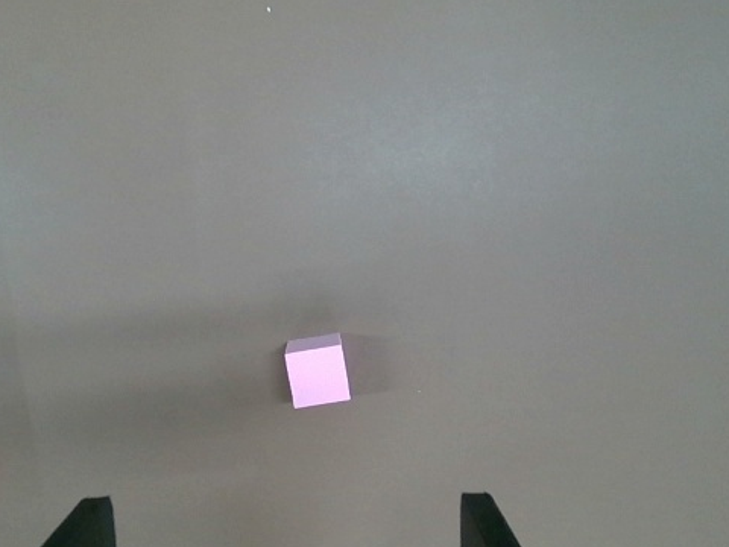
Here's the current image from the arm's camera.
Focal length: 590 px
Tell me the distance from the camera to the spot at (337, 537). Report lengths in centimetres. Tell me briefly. That's 69.0 cm.
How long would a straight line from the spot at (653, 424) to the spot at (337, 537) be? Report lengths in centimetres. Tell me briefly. About 39.1 cm apart.
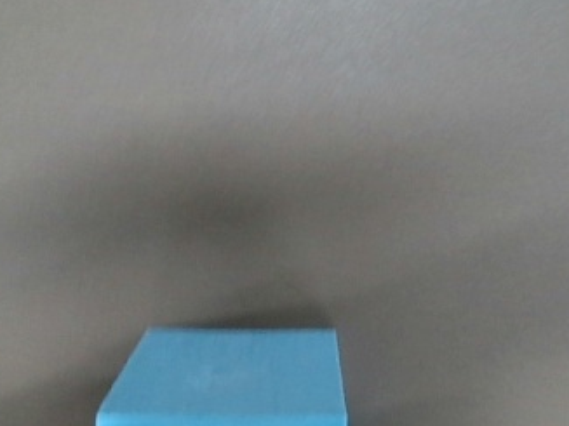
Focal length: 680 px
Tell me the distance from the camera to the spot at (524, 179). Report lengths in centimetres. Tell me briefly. That's 19.8 cm.
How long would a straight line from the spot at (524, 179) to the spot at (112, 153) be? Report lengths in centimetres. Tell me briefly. About 12.2 cm apart.
